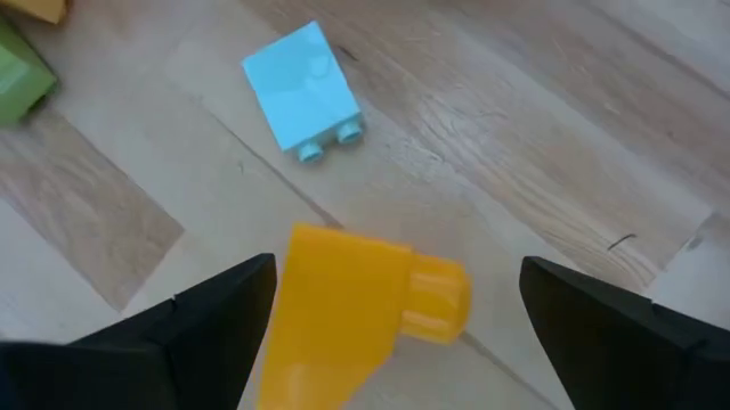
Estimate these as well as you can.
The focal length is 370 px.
Please report the left/right offset of the light-blue block at 294,75 from the gripper. (Unit: inches)
Left 1.4 inches.
Please report the left/right offset of the yellow block at 366,290 from the gripper. (Unit: inches)
Left 0.4 inches.
Along the approach vector, what's the offset from the TCP to the light-blue block at 294,75? (Unit: inches)
1.8 inches.
What's the distance from my viewpoint to the yellow block at 366,290? (Unit: inches)
4.3 inches.
